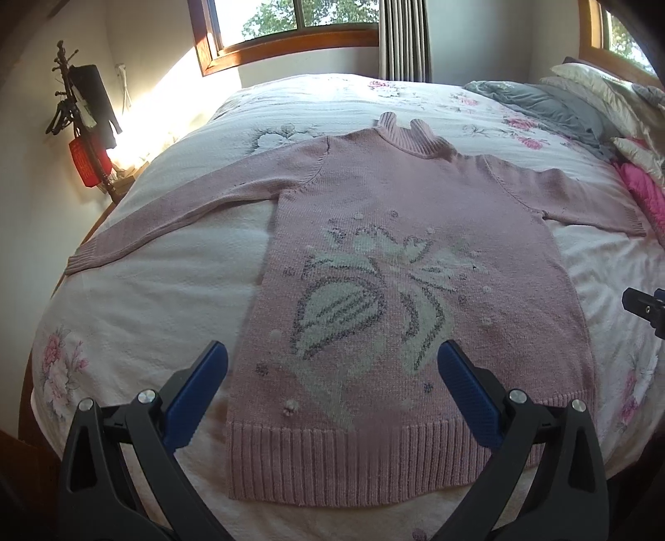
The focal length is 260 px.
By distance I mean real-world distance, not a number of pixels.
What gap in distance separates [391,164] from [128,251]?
0.46 m

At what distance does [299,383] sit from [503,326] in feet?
0.74

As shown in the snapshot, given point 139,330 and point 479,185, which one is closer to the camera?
point 139,330

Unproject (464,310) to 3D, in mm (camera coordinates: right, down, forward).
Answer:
(142, 40, 252)

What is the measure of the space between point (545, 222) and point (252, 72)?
2.09m

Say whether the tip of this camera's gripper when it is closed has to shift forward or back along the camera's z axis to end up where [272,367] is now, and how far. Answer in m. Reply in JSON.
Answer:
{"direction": "forward", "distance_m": 0.073}

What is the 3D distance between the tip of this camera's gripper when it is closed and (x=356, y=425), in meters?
0.10

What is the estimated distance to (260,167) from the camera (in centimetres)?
39.3

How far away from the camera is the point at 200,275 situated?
264 mm

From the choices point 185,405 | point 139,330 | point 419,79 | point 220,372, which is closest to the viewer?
point 185,405

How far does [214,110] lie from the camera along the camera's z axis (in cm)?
165.7

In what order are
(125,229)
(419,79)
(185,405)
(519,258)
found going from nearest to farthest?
(185,405) < (519,258) < (125,229) < (419,79)

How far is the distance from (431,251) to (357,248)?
0.10 meters

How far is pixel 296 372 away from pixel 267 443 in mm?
68

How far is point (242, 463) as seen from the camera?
15.9 cm

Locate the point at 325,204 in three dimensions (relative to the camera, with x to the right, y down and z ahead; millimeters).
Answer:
(-13, -92, 333)

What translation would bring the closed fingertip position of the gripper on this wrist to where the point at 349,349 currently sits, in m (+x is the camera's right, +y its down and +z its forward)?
(0.013, 0.030, 0.082)

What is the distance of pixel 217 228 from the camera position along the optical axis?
1.019ft

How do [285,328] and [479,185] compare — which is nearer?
[285,328]

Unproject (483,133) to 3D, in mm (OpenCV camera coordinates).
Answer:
(385, -363, 506)

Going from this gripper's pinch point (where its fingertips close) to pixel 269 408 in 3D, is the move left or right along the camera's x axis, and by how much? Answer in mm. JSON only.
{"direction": "left", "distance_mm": 53}

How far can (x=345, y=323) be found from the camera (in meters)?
0.23

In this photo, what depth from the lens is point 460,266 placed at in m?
0.29

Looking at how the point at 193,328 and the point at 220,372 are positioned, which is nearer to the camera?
the point at 220,372

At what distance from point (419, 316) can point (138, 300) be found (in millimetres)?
329

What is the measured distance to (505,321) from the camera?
240 mm

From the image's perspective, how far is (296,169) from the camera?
1.266 ft
